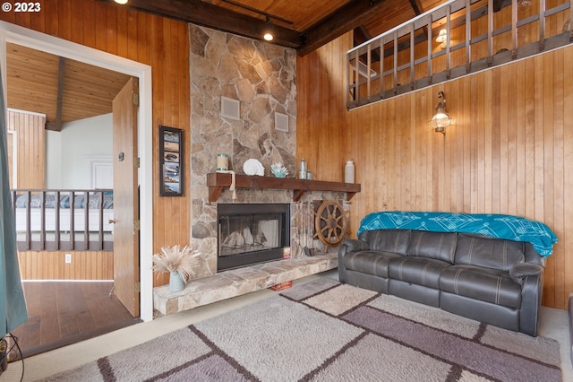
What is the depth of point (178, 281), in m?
2.60
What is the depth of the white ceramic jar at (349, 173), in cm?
467.2
